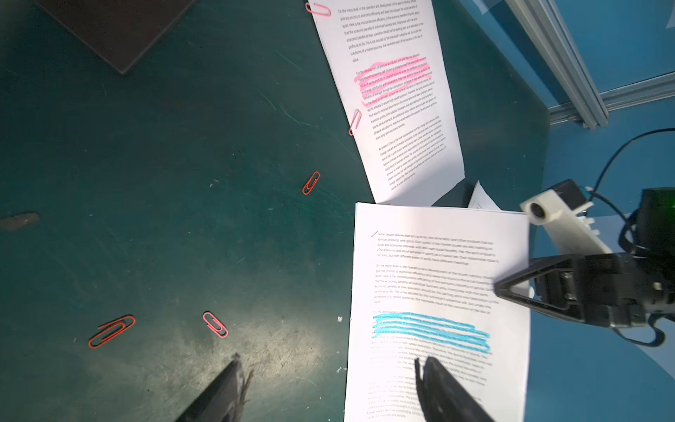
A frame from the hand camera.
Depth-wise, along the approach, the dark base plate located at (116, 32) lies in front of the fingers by 13.5 centimeters.
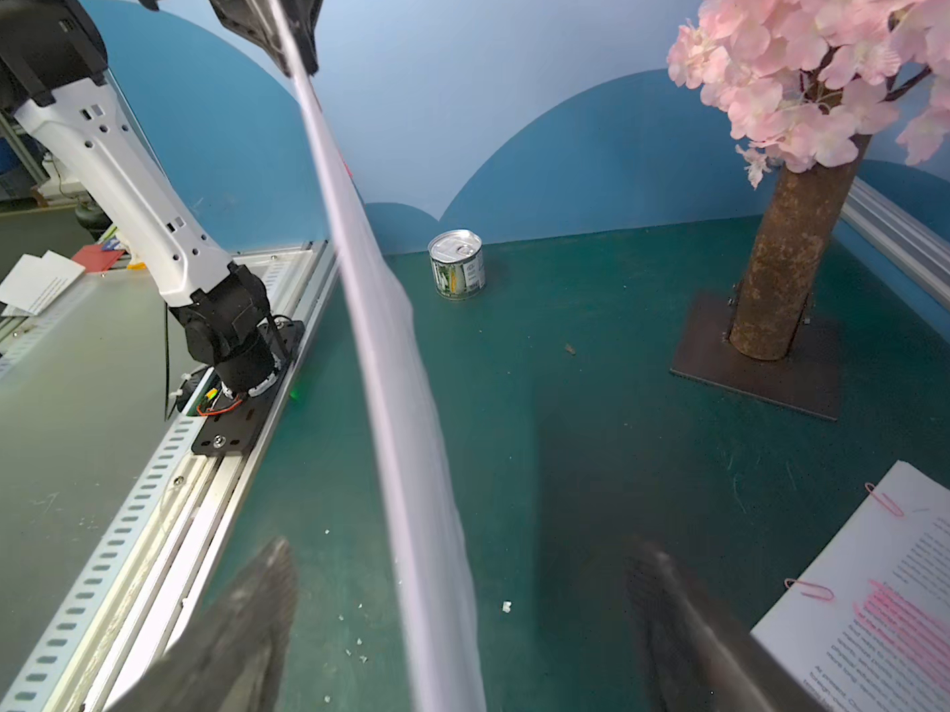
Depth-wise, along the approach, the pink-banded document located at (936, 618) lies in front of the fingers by 13.0 centimeters.
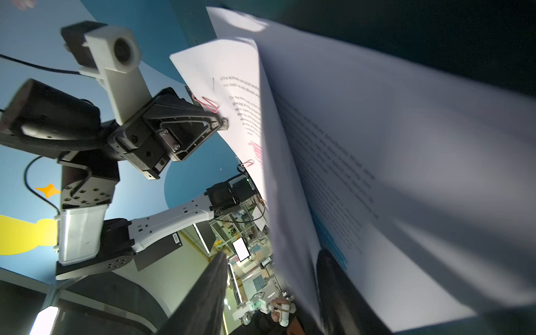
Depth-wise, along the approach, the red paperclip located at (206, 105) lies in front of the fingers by 15.4 centimeters.
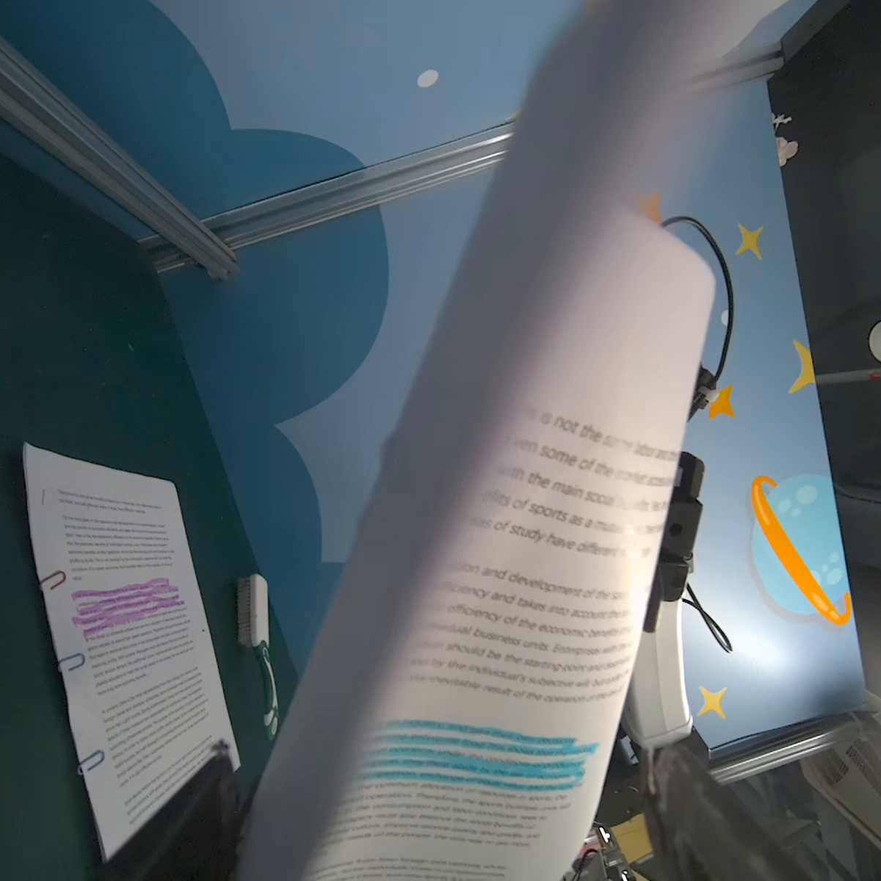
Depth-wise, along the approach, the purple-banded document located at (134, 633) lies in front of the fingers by 25.3 centimeters.
